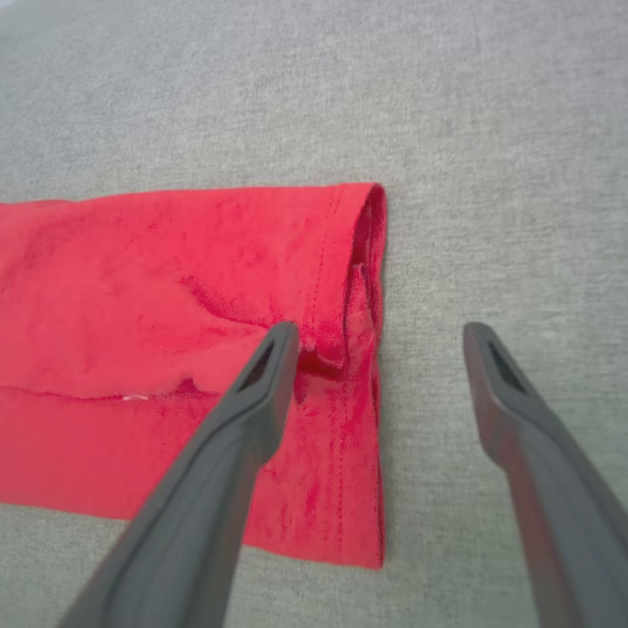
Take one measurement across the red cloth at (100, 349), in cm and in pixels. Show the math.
True size ≈ 13.8 cm
Opposite edges: (100, 199), (100, 515)
Size in pixels = 515 - 199 = 316 px
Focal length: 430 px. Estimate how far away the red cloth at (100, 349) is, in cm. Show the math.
Depth = focal length × true size / size in pixels = 430 × 13.8 / 316 = 18.8 cm
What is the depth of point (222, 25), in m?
0.244
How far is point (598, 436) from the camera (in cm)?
13.3
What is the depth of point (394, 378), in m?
0.153
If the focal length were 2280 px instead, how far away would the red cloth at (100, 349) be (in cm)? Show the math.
Depth = focal length × true size / size in pixels = 2280 × 13.8 / 316 = 99.6 cm
